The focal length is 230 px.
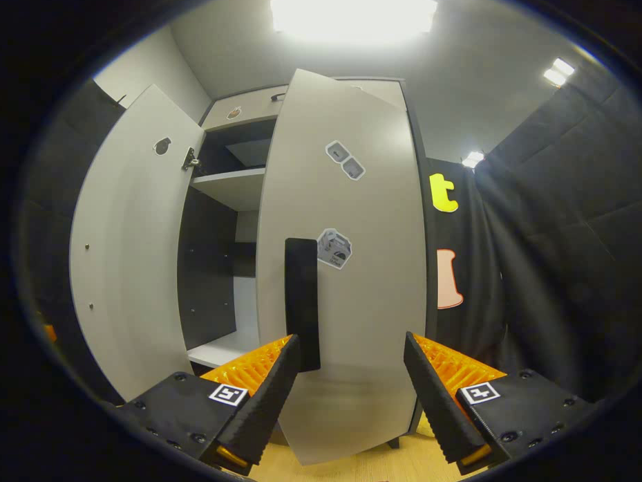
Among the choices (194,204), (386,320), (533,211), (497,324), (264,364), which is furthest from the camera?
(497,324)

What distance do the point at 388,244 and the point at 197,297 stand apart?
0.441 metres

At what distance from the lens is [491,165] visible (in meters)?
0.856

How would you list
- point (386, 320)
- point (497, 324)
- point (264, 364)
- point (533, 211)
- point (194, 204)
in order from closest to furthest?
point (264, 364) → point (386, 320) → point (194, 204) → point (533, 211) → point (497, 324)

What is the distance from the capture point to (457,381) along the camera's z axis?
6.9cm

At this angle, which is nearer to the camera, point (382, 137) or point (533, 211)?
point (382, 137)

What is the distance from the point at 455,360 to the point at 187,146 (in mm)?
550

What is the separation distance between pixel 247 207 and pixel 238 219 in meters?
0.064

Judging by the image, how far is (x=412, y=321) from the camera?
0.949 feet

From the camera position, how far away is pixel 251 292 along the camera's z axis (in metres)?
0.618

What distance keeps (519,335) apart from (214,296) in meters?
1.177

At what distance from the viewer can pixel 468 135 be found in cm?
100.6

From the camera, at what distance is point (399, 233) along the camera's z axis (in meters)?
0.307

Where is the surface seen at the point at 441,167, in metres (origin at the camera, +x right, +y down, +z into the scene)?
(0.681, -0.490, 1.087)

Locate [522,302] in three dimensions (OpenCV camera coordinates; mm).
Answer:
(852, 306, 624)

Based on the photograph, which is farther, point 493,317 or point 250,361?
point 493,317

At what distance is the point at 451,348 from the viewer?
0.749m

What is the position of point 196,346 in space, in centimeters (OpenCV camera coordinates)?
(-31.2, 28.0, 42.0)

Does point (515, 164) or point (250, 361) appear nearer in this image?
point (250, 361)

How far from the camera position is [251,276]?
0.624 metres

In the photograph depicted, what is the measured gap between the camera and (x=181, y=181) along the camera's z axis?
14.93 inches

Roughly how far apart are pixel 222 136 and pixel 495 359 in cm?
144.5

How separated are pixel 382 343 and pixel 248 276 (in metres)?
0.461
